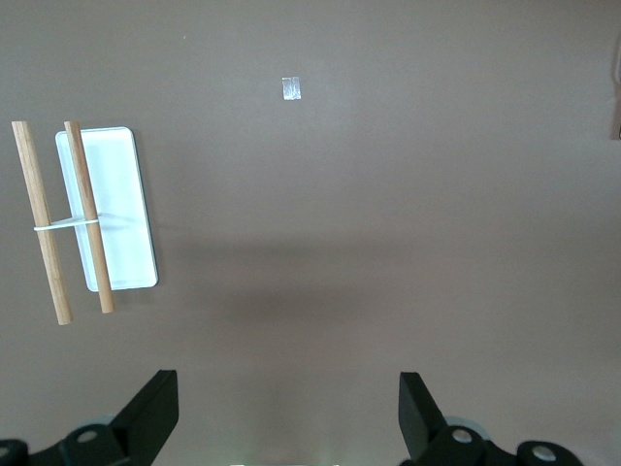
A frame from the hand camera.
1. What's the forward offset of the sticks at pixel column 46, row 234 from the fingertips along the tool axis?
about 27.6 cm
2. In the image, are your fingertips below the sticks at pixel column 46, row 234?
yes
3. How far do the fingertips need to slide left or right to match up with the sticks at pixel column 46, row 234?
left: 30.3 cm
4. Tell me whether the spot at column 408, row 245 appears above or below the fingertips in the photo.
above
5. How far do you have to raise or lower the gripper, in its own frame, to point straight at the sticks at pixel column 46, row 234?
up: 4.1 cm
